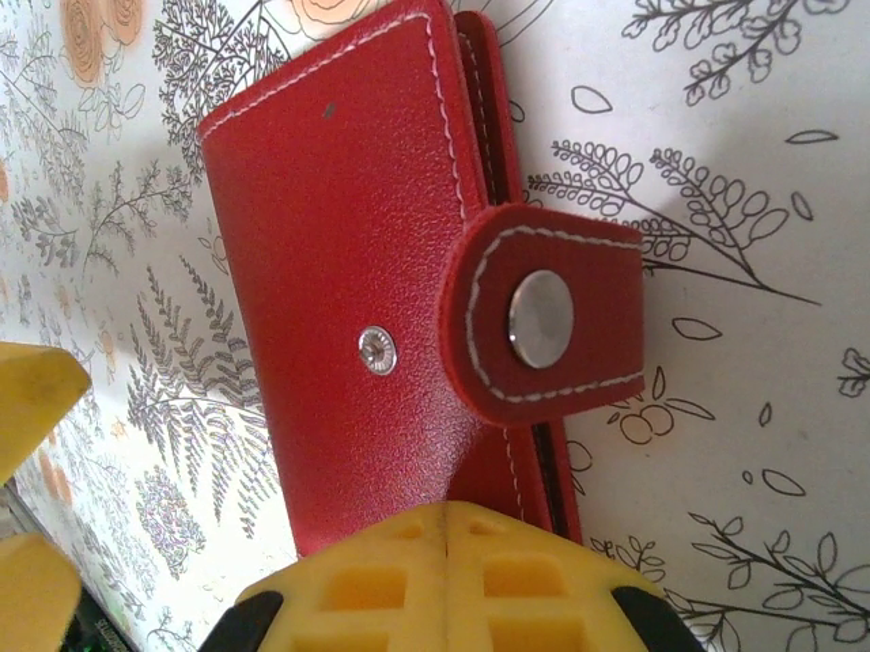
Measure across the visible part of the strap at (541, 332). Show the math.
Real span ≈ 2.3 cm
Endpoints: (541, 209), (541, 420)
Span in the image = 420 - 209 = 211 px
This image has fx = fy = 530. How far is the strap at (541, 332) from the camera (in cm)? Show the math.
Distance = focal length * real span / span in the image = 530 * 2.3 / 211 = 5.8 cm
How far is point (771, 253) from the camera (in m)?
0.07
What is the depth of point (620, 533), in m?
0.09
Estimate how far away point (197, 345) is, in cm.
18.1
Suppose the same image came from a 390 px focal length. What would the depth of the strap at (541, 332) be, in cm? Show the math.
Distance = focal length * real span / span in the image = 390 * 2.3 / 211 = 4.3 cm
